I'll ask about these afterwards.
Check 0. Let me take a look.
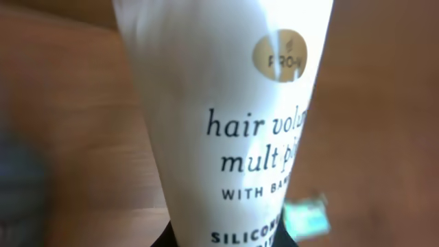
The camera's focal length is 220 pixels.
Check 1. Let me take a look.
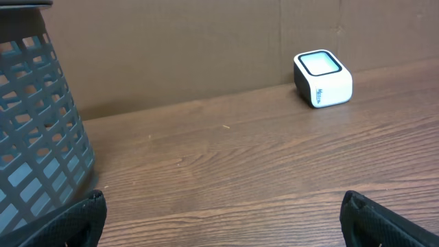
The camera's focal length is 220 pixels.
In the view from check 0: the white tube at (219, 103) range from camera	6 cm
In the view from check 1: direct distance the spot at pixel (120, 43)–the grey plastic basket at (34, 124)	39 cm
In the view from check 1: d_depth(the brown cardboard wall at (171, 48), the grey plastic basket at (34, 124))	33 cm
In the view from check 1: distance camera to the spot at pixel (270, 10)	54 cm
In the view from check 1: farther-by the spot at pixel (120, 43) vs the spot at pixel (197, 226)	30 cm
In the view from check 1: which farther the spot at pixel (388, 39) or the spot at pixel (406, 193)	the spot at pixel (388, 39)
